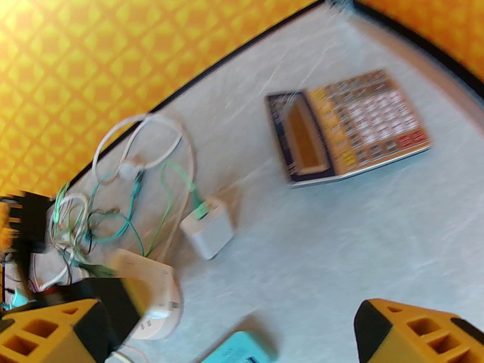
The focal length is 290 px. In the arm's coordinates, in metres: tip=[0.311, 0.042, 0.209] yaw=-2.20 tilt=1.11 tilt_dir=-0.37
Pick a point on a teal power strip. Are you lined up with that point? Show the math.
Teal power strip: at (242, 354)
Where the gripper would land if lowered straight down: (323, 319)
Error right in the picture ≈ -0.076 m
Error up in the picture ≈ -0.031 m
Picture right, in the arm's axes = (cos(yaw), sin(yaw)) = (cos(-2.20), sin(-2.20)) = (-0.589, -0.808)
Picture up, in the arm's axes = (-sin(yaw), cos(yaw)) = (0.808, -0.589)
Move = error right × picture right + error up × picture up = -0.076 × (-0.589, -0.808) + (-0.031) × (0.808, -0.589) = (0.020, 0.080) m
Target = tip + move = (0.311, 0.042) + (0.020, 0.080) = (0.331, 0.122) m
Length of the move = √(0.020² + 0.080²) = 0.082 m
Lined up (within 0.02 m)? 0.082 ≥ 0.02, so no
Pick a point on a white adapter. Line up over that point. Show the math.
White adapter: at (211, 232)
Where the gripper would land if lowered straight down: (323, 319)
Error right in the picture ≈ -0.102 m
Error up in the picture ≈ 0.101 m
Picture right, in the arm's axes = (cos(yaw), sin(yaw)) = (cos(-2.20), sin(-2.20)) = (-0.589, -0.808)
Picture up, in the arm's axes = (-sin(yaw), cos(yaw)) = (0.808, -0.589)
Move = error right × picture right + error up × picture up = -0.102 × (-0.589, -0.808) + 0.101 × (0.808, -0.589) = (0.142, 0.023) m
Target = tip + move = (0.311, 0.042) + (0.142, 0.023) = (0.453, 0.065) m
Length of the move = √(0.142² + 0.023²) = 0.144 m
Lined up already (within 0.02 m)? 0.144 ≥ 0.02, so no
